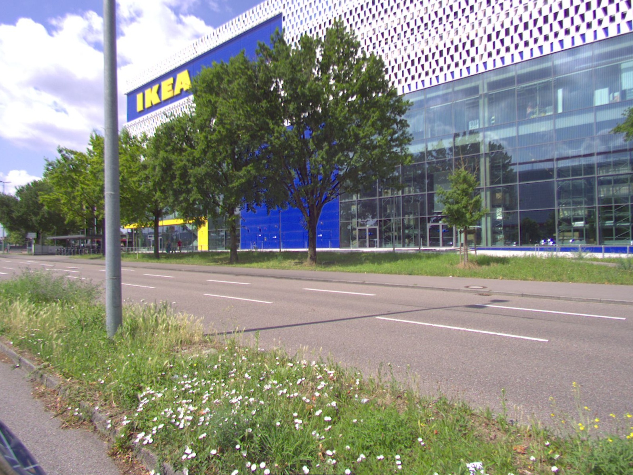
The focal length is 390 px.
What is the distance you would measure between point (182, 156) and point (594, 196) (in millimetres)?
31790

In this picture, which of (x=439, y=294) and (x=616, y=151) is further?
(x=616, y=151)

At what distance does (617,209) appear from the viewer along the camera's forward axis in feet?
95.6

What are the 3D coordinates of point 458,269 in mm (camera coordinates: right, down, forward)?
(7112, 1558, 19902)

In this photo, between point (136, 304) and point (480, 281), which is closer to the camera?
point (136, 304)

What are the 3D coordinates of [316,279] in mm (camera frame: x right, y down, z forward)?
(-20, 1996, 19310)

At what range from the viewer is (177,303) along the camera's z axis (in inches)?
409

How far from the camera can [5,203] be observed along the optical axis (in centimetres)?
5670

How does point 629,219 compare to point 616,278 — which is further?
point 629,219

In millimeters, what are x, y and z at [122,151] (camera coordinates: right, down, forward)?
(-18776, -8046, 37952)

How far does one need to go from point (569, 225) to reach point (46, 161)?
173ft

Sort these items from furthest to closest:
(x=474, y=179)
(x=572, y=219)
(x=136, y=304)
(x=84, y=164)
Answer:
(x=84, y=164) → (x=572, y=219) → (x=474, y=179) → (x=136, y=304)

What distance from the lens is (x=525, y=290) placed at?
13587mm

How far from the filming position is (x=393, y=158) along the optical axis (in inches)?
915

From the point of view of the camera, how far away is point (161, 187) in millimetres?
29689

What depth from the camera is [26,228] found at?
58.3 m

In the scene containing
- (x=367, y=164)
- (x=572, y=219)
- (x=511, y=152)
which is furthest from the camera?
(x=511, y=152)

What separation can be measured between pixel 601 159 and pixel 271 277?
26448mm

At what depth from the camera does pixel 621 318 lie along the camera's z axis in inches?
335

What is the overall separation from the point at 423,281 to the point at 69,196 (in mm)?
40749

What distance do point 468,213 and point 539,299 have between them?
26.2ft

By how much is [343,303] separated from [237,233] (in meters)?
21.0

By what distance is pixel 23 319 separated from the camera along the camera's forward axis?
258 inches
